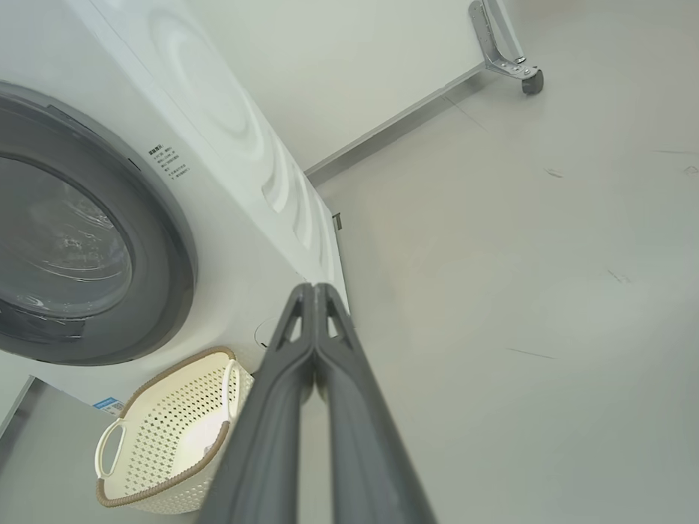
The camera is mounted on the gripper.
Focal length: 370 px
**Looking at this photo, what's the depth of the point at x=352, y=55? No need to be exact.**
102 cm

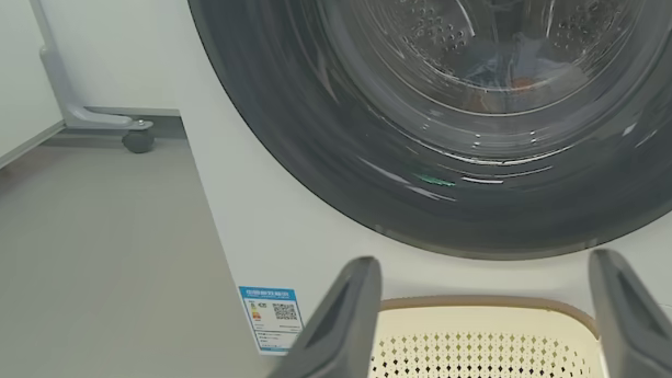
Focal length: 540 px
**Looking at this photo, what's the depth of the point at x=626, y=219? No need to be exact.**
42 cm

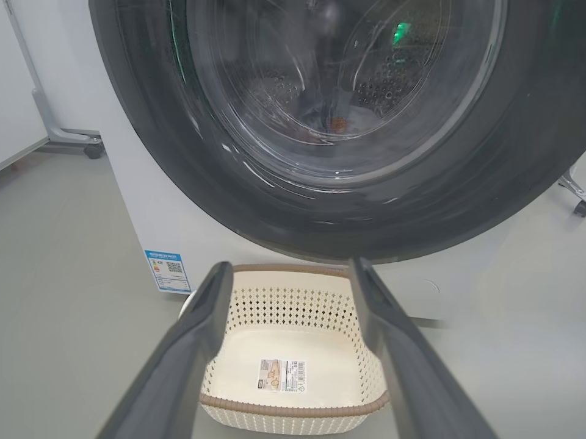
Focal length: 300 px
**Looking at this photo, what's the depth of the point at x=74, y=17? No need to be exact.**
29 cm

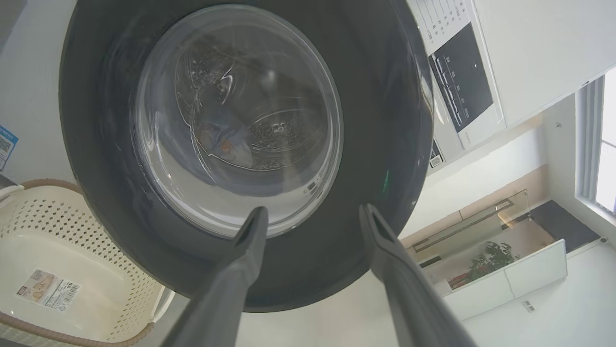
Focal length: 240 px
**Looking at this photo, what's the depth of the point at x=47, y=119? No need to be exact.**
32 cm

